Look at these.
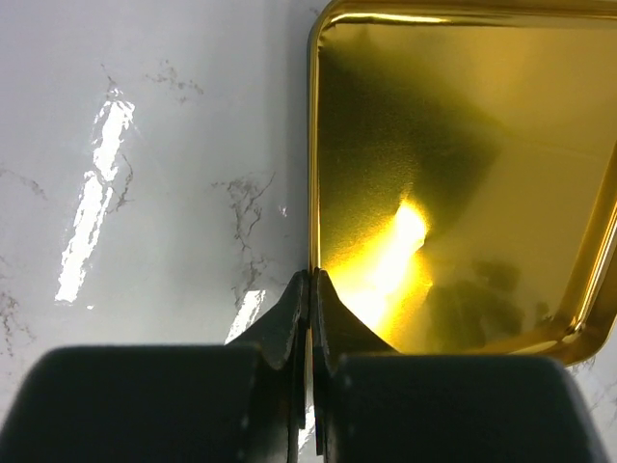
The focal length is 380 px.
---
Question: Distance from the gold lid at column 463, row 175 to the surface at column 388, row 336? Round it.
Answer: roughly 0.08 metres

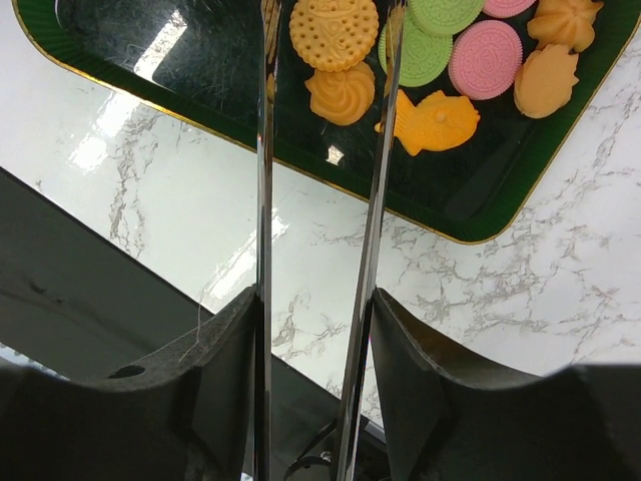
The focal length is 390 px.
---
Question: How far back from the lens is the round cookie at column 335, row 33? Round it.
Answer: It's roughly 0.21 metres from the lens.

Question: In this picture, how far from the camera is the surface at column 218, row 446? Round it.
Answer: It's 0.08 metres away.

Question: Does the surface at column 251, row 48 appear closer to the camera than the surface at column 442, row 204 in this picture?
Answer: yes

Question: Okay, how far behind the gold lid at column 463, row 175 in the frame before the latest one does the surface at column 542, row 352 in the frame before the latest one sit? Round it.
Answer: The surface at column 542, row 352 in the frame before the latest one sits 0.06 metres further back.

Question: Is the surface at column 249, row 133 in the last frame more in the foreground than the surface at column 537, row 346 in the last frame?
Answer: yes

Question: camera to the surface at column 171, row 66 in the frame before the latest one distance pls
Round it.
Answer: 0.11 metres, roughly.

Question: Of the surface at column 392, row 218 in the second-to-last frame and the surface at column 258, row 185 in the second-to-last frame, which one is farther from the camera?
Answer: The surface at column 392, row 218 in the second-to-last frame is farther.

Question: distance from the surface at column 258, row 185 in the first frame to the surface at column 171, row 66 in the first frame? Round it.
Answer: They're about 0.05 metres apart.

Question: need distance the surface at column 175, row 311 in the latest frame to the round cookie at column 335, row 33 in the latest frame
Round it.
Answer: About 0.22 metres.

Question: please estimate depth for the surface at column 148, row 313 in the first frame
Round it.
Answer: 0.14 metres.

